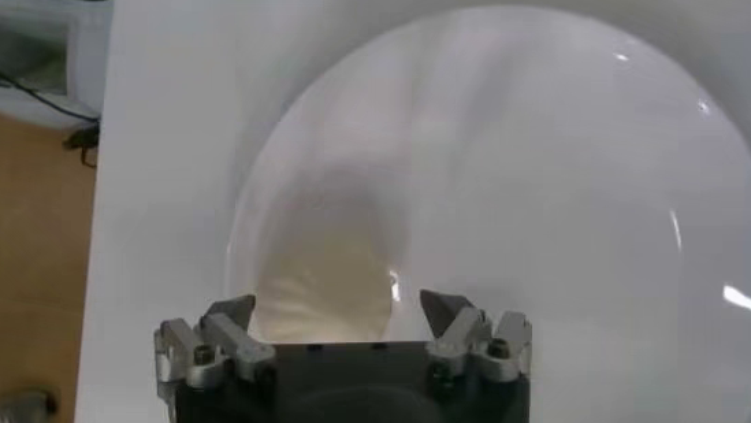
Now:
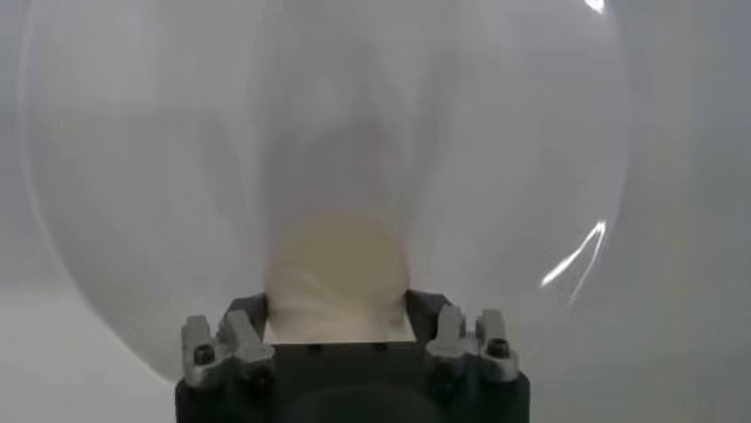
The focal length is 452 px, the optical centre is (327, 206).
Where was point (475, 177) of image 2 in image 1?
[595, 345]
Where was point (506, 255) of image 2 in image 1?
[616, 422]
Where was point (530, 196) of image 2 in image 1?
[649, 371]
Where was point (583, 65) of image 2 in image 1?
[727, 258]
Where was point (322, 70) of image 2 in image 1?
[466, 234]
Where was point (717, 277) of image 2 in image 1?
out of view
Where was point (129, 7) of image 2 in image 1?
[316, 174]
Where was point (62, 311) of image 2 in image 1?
hidden
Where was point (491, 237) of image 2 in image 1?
[603, 403]
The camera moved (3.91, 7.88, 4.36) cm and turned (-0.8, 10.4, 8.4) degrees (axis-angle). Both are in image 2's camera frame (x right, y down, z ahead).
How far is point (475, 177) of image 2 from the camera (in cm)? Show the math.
Match in image 1: (595, 345)
Lens distortion: small
Without the rotation = (595, 345) rotated by (0.8, -10.4, -8.4) degrees = (508, 295)
Shift in y = 295 - 177 = 118 px
Pixels from centre = 295 - 206 = 89 px
Depth = (focal length · move down - pixels from centre · move ahead) / shift = (452 · 7.88 - 89 · 4.36) / 118 = (3561.76 - 388.04) / 118 = 3173.72 / 118 = 26.9 cm
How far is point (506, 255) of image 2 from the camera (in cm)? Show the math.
Match in image 1: (616, 422)
Lens distortion: small
Without the rotation = (616, 422) rotated by (0.8, -10.4, -8.4) degrees = (535, 360)
Shift in y = 360 - 255 = 105 px
Pixels from centre = 360 - 206 = 154 px
Depth = (focal length · move down - pixels from centre · move ahead) / shift = (452 · 7.88 - 154 · 4.36) / 105 = (3561.76 - 671.44) / 105 = 2890.32 / 105 = 27.5 cm
